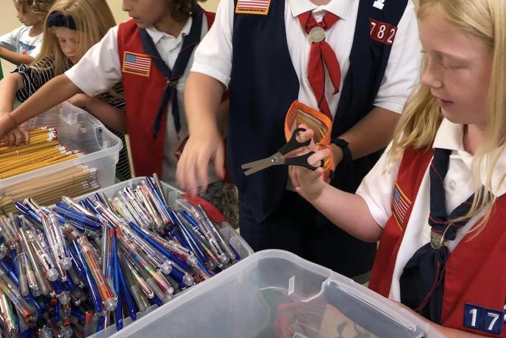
Depth check: which is nearer the camera, the girl wearing glasses at pixel 304,57 or the scissors at pixel 282,157? Answer in a sentence.
Weighing the girl wearing glasses at pixel 304,57 against the scissors at pixel 282,157 for camera distance, the nearer is the scissors.
Do you know how wide the blue pen at pixel 116,284 is? Use m. Answer in a sentence.
Width-wise, the blue pen at pixel 116,284 comes in at 0.01 m.
If I'm looking through this camera, how far away is the blue pen at pixel 116,284? Use m. Answer in a sentence.
From the lens, the blue pen at pixel 116,284 is about 1.16 m away.
What would the blue pen at pixel 116,284 measure tip to tip? Use m. Answer in a sentence.
Judging from the image, the blue pen at pixel 116,284 is about 0.15 m long.
Judging from the image, how far is the girl wearing glasses at pixel 304,57 from the scissors at pixel 282,157? Use m. Answer in a sentence.
The girl wearing glasses at pixel 304,57 and the scissors at pixel 282,157 sit about 0.36 m from each other.
